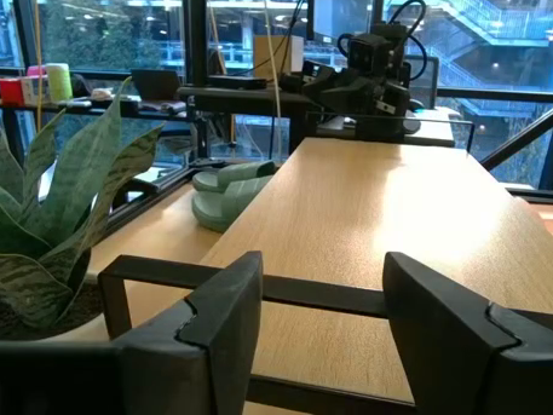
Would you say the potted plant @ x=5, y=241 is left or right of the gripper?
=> Left.
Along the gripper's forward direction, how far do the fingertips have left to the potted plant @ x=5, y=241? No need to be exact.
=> Approx. 10 centimeters.
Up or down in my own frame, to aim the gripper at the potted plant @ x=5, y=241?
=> Down.
